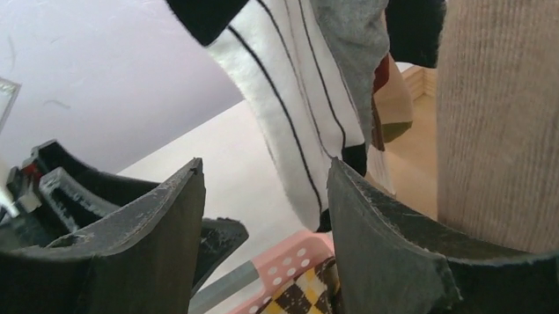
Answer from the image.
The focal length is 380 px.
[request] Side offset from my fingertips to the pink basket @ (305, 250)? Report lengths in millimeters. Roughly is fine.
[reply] 31 millimetres to the right
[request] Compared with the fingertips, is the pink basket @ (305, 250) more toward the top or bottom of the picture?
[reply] bottom
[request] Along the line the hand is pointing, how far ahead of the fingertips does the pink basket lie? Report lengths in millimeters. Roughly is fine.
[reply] 39 millimetres
